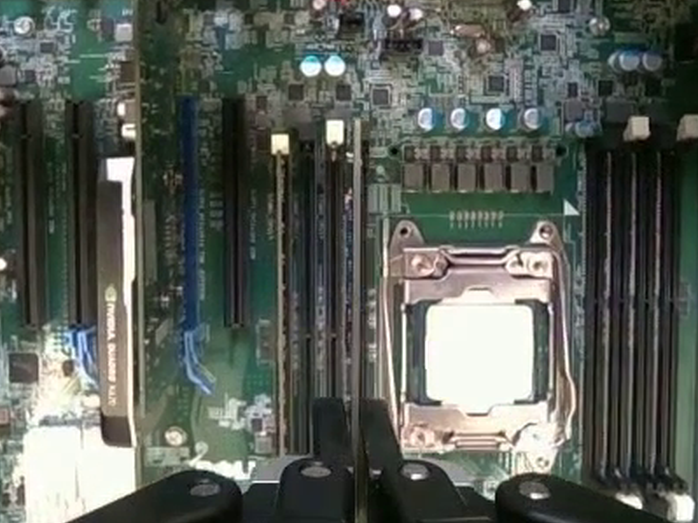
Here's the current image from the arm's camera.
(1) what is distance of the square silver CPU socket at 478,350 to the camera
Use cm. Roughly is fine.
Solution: Maybe 28cm.
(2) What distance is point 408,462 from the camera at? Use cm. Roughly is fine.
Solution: Depth: 12cm.
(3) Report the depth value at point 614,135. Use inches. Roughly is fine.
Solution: It's about 11in away.
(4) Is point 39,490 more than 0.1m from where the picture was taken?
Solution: yes
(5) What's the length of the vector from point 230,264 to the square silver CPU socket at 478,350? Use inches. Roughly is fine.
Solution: Around 4in.
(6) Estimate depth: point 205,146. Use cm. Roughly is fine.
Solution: The depth is 27cm.
